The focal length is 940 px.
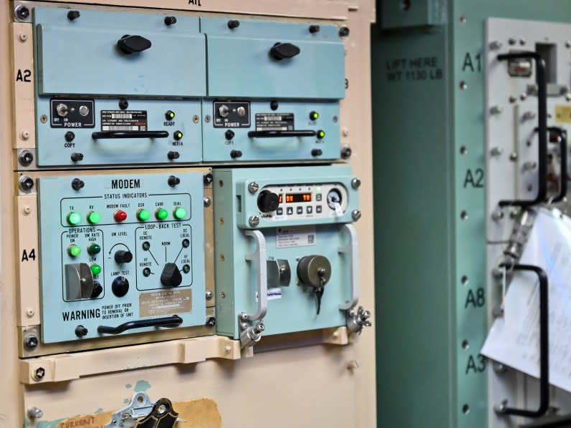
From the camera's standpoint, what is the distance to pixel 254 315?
2691 mm

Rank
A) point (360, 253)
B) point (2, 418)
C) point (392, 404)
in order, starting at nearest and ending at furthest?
1. point (2, 418)
2. point (360, 253)
3. point (392, 404)

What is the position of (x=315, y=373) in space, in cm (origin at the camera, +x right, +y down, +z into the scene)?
(10, 51, 298)

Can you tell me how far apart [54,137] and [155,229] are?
0.39 metres

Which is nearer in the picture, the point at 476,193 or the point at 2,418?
the point at 2,418

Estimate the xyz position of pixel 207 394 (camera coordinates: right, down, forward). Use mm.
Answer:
(-232, 536, 2775)

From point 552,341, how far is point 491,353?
8.5 inches

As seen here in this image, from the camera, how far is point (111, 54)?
253 cm

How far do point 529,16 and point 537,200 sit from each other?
0.73m

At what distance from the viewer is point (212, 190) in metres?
2.78

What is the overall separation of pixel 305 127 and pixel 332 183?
0.69 feet

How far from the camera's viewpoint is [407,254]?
3597 mm

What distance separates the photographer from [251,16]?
284 centimetres

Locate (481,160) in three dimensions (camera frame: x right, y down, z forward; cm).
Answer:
(72, -20, 342)

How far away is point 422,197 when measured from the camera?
3.52 metres

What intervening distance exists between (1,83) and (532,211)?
1968 millimetres

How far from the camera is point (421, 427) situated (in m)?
3.55

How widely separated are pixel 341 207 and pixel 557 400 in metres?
1.35

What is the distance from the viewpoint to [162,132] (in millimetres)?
2614

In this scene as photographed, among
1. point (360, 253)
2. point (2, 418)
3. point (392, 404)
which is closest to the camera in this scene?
point (2, 418)

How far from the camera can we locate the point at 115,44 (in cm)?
253

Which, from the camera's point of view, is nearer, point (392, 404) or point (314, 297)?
point (314, 297)

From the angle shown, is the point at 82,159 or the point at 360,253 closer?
the point at 82,159
